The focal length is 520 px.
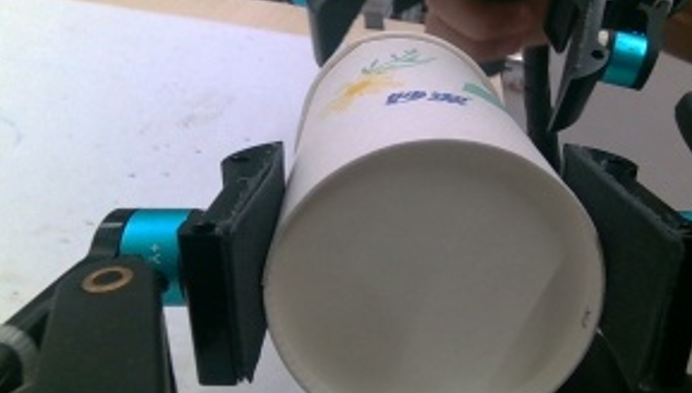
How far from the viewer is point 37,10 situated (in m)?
0.480

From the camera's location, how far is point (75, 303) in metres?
0.065

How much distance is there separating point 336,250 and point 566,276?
0.036 metres

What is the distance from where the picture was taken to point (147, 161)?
32.8 centimetres

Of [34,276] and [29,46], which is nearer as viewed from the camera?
[34,276]

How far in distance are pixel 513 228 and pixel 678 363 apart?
0.031 meters

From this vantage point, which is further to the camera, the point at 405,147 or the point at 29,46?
the point at 29,46

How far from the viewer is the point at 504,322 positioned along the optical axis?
83 millimetres

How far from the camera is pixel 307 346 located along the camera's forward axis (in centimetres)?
8.6

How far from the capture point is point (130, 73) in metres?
0.408

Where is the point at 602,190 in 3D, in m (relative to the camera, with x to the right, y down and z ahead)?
(0.045, -0.001, 0.088)

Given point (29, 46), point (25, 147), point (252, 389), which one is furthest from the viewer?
point (29, 46)

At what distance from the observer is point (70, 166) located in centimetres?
31.9

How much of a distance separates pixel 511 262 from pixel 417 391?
27 millimetres

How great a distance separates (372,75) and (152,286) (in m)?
0.062

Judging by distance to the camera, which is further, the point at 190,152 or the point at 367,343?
the point at 190,152

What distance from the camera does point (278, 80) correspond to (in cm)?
41.8

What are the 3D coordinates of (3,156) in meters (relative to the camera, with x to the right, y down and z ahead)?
(-0.205, -0.024, 0.322)

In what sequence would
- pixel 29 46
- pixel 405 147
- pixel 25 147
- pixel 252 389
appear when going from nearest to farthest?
1. pixel 405 147
2. pixel 252 389
3. pixel 25 147
4. pixel 29 46

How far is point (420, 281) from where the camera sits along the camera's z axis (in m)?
0.081

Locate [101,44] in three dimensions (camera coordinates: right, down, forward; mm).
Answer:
(-203, -127, 440)

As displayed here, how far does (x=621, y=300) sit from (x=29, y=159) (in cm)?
33.7
